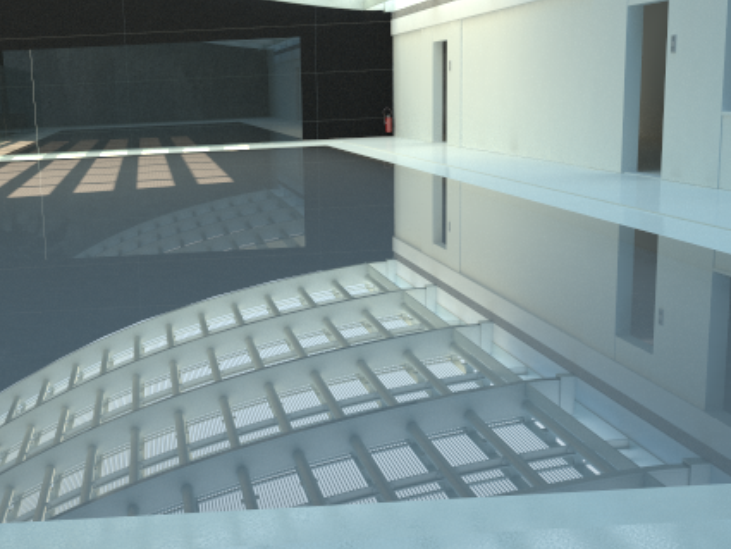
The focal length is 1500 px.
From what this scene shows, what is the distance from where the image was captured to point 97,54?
40534 millimetres

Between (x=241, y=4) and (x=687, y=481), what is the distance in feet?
124

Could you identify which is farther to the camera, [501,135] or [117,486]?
[501,135]

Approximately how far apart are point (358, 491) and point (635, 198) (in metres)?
13.0

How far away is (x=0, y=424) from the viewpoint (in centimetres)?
680

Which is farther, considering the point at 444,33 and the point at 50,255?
the point at 444,33

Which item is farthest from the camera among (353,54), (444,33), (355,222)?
(353,54)

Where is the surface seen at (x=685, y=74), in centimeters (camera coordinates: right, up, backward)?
(396, 240, -2021)

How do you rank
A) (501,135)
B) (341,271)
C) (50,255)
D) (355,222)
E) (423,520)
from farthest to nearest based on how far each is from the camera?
(501,135) > (355,222) > (50,255) > (341,271) > (423,520)

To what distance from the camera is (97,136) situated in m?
40.8

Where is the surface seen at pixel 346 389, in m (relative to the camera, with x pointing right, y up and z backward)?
(-0.09, -0.56, -7.42)

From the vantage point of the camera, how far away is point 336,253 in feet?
44.9

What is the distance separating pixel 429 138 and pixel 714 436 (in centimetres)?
3176

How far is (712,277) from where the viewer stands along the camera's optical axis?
11187 mm

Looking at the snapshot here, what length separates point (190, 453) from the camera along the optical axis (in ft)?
20.1

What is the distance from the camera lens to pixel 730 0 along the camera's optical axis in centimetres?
1885

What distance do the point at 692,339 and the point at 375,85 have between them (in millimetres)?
34858

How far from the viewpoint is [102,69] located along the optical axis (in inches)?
1597

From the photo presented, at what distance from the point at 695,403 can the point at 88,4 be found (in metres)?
36.7

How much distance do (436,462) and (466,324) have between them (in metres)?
3.52

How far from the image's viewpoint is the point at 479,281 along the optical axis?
11431mm

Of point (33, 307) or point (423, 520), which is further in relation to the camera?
point (33, 307)

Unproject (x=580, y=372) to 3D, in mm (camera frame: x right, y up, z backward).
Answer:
(1072, -500, -7707)
